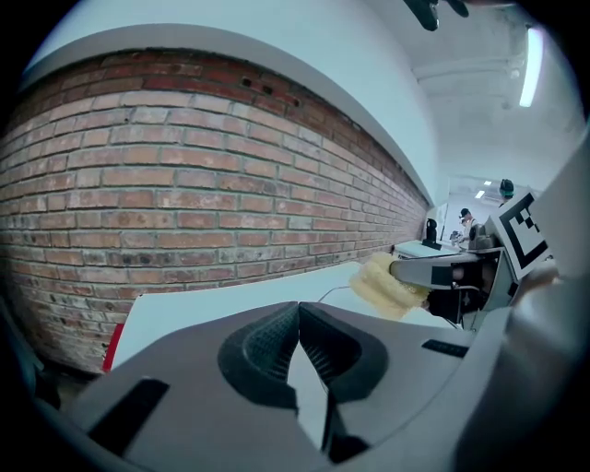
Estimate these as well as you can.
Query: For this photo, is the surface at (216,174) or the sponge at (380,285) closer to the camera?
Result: the sponge at (380,285)
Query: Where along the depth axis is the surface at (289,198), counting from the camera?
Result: 19.7 inches
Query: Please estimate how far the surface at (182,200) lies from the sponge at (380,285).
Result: 19.0 inches
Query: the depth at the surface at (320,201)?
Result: 22.8 inches
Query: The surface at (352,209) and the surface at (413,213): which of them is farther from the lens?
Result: the surface at (413,213)
